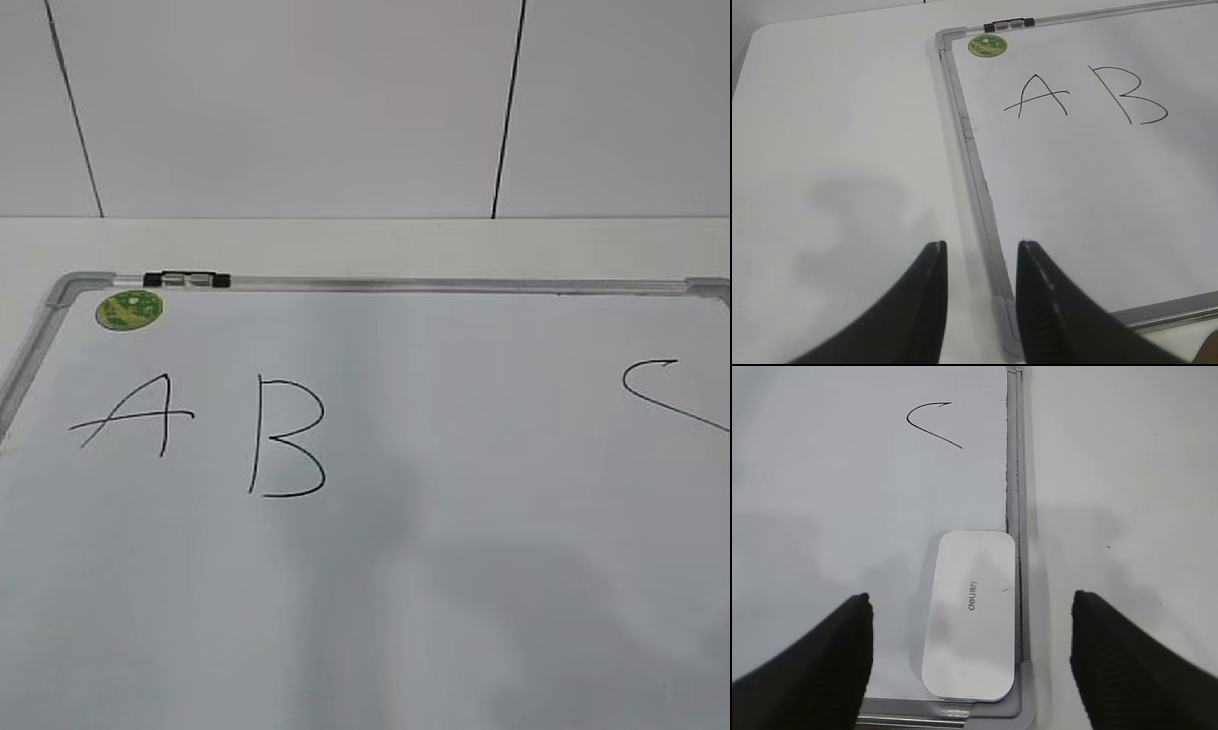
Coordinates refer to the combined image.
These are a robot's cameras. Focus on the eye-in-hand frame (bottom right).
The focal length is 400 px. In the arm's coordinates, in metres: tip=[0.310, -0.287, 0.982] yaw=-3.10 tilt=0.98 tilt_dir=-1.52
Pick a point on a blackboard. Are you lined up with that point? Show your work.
Blackboard: at (1012, 477)
Where the gripper would land if it went straight down: (969, 708)
Gap right in the picture ≈ 0.047 m
Gap up in the picture ≈ 0.217 m
Picture right, in the arm's axes = (cos(yaw), sin(yaw)) = (cos(-3.10), sin(-3.10)) = (-0.999, -0.042)
Picture up, in the arm's axes = (-sin(yaw), cos(yaw)) = (0.042, -0.999)
Move = gap right · picture right + gap up · picture up = 0.047 · (-0.999, -0.042) + 0.217 · (0.042, -0.999) = (-0.038, -0.219) m
New position = tip + move = (0.310, -0.287) + (-0.038, -0.219) = (0.272, -0.506) m
Distance to move = √((-0.038)² + (-0.219)²) = 0.222 m
Lined up (within 0.02 m)? 0.222 ≥ 0.02, so no
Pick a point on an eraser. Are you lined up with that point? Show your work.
Eraser: at (970, 616)
Where the gripper would land if it went straight down: (969, 708)
Gap right in the picture ≈ 0.000 m
Gap up in the picture ≈ 0.056 m
Picture right, in the arm's axes = (cos(yaw), sin(yaw)) = (cos(-3.10), sin(-3.10)) = (-0.999, -0.042)
Picture up, in the arm's axes = (-sin(yaw), cos(yaw)) = (0.042, -0.999)
Move = gap right · picture right + gap up · picture up = 0.000 · (-0.999, -0.042) + 0.056 · (0.042, -0.999) = (0.002, -0.056) m
New position = tip + move = (0.310, -0.287) + (0.002, -0.056) = (0.312, -0.343) m
Distance to move = √(0.002² + (-0.056)²) = 0.056 m
Lined up (within 0.02 m)? 0.056 ≥ 0.02, so no
